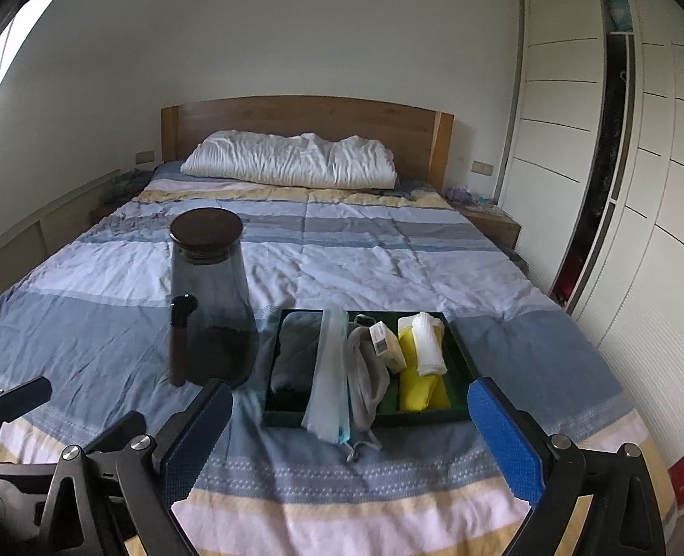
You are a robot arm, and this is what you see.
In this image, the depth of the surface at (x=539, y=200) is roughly 57.0 inches.
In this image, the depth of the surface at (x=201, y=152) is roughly 50.3 inches.
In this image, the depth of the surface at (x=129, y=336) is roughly 17.1 inches.
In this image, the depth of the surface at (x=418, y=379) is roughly 15.4 inches.
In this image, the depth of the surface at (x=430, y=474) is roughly 11.4 inches.
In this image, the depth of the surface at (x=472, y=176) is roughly 72.3 inches.
